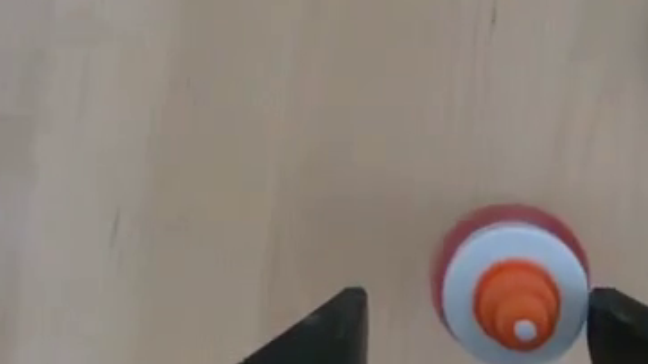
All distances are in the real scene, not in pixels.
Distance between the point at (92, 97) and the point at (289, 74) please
7.6 cm.
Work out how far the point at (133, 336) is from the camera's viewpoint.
22.7 cm.
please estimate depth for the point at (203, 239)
22.1 cm.
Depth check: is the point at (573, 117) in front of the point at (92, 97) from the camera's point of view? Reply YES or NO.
YES.
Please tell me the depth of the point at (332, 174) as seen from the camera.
20.9 cm.
